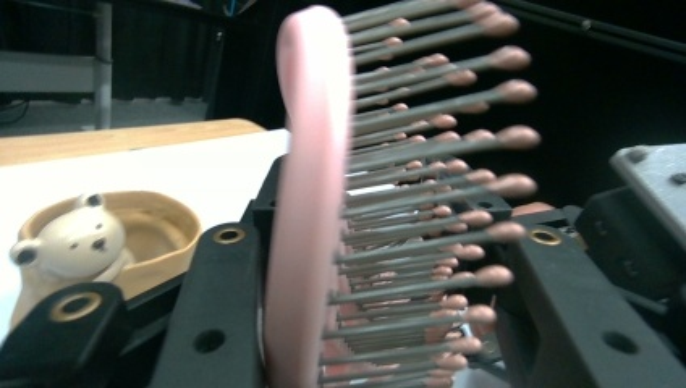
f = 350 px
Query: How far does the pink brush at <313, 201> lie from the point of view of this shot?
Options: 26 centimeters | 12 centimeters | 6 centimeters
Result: 6 centimeters
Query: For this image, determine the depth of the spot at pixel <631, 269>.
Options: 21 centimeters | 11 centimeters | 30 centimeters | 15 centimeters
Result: 15 centimeters
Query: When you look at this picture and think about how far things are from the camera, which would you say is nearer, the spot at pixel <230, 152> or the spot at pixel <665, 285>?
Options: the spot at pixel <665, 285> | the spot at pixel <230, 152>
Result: the spot at pixel <665, 285>
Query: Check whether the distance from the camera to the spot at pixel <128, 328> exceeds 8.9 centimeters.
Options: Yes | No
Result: No
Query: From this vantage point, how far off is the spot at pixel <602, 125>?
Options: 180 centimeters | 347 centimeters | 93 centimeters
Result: 93 centimeters
